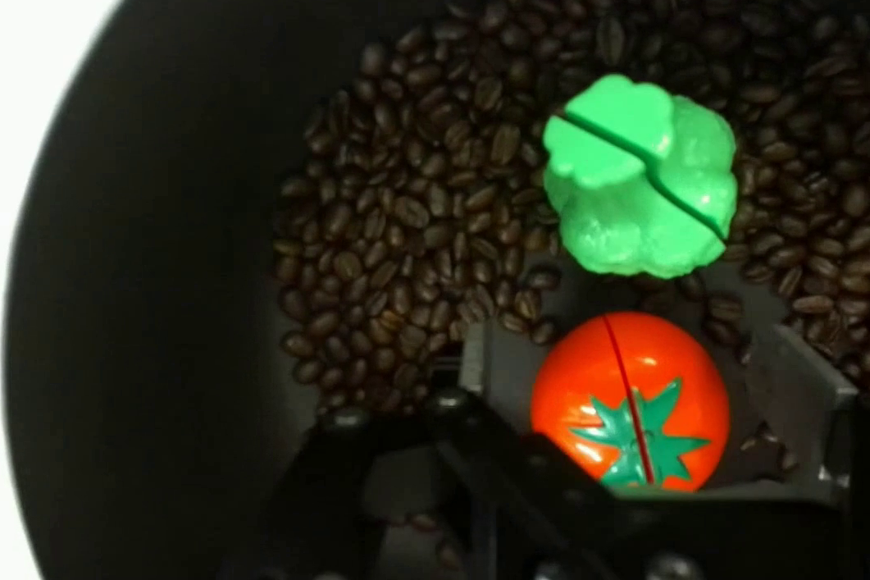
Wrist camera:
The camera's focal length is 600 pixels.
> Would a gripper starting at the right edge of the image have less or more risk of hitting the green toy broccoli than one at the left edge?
more
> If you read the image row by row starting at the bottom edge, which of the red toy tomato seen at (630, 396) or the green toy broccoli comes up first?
the red toy tomato
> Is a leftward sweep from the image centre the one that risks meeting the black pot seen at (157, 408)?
yes
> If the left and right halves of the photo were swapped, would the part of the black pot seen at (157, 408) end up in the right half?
yes
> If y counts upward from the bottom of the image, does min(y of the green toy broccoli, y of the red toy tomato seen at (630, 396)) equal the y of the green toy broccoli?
no
